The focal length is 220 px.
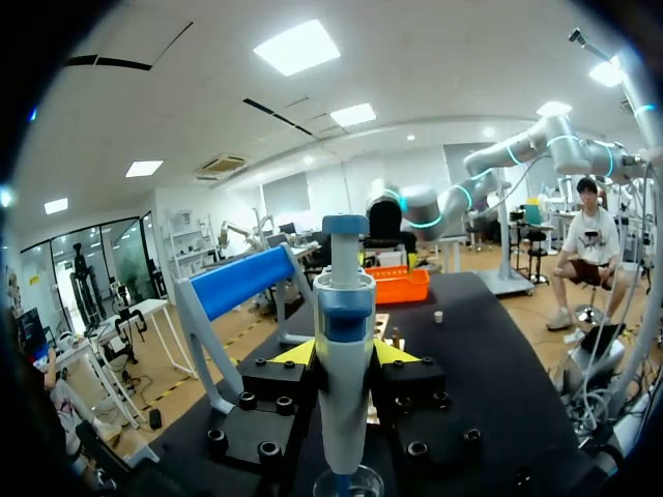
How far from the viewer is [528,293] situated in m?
1.764

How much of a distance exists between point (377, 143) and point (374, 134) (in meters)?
0.672

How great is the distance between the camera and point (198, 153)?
2783 mm

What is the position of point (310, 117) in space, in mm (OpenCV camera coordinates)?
(-474, -2101, 2762)

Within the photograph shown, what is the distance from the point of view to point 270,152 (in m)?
3.928

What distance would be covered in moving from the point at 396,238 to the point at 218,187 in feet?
18.546

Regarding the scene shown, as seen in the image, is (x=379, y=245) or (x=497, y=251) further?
(x=497, y=251)

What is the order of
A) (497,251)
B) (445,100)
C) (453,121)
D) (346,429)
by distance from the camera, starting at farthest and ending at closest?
(497,251) → (453,121) → (445,100) → (346,429)

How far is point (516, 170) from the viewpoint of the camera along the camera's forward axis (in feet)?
13.326

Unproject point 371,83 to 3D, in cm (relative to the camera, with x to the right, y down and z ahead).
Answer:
(35.1, -211.2, 200.9)

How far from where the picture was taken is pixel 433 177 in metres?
4.812

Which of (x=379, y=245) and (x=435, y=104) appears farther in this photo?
(x=435, y=104)

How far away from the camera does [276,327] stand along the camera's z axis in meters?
2.324

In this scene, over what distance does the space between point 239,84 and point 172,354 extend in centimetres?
302.7

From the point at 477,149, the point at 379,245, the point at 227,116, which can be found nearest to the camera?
the point at 379,245

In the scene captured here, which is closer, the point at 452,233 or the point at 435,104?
the point at 452,233

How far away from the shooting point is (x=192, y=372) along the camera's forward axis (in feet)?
4.557

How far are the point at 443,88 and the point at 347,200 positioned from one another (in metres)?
3.784

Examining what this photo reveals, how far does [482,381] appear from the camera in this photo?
0.954 feet

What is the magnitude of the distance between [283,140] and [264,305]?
284.2cm

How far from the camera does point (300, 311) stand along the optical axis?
771 millimetres

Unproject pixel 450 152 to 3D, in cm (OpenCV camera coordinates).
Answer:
(271.0, -266.9, 459.3)

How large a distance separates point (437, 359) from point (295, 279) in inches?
14.32
